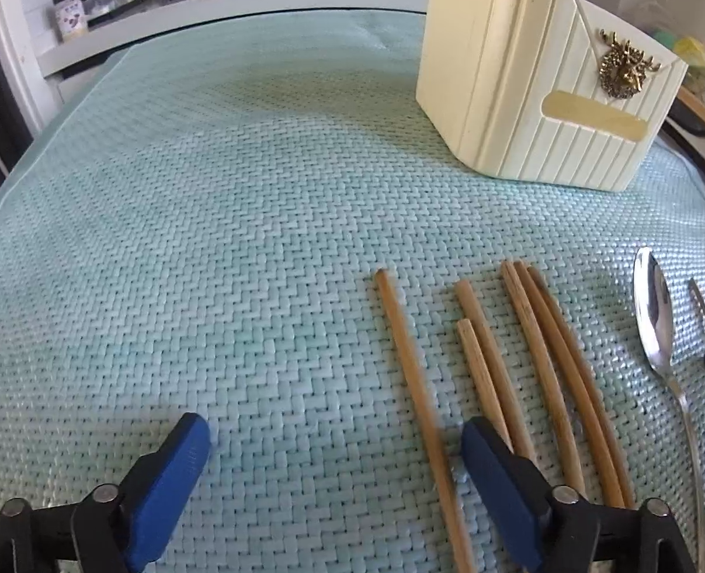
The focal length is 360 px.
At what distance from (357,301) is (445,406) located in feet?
0.173

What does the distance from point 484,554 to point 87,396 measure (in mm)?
156

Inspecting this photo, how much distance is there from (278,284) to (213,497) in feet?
0.280

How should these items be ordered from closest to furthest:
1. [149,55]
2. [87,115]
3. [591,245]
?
[591,245] < [87,115] < [149,55]

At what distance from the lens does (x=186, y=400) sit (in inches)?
4.46

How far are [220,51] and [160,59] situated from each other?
86 millimetres

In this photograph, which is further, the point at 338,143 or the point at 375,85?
the point at 375,85

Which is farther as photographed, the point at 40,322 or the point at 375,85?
the point at 375,85

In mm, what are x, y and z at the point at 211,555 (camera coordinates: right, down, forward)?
(-44, 83, 83)

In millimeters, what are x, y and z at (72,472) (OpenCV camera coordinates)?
(-104, 66, 90)

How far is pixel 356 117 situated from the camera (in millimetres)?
226

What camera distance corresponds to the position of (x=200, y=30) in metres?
0.415

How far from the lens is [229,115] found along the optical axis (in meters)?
0.231

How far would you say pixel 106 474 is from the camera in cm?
9.3

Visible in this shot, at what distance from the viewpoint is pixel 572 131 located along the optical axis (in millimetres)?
168

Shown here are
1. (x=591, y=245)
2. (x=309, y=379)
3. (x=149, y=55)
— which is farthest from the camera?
(x=149, y=55)

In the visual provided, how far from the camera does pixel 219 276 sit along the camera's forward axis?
5.73 inches

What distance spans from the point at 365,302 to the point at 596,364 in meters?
0.105

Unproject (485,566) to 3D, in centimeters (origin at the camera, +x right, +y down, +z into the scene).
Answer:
(4.5, 8.8, 8.4)

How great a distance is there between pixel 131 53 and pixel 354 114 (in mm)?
435

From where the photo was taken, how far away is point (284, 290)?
143 millimetres

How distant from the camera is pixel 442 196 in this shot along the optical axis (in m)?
0.184

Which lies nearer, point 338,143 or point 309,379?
point 309,379
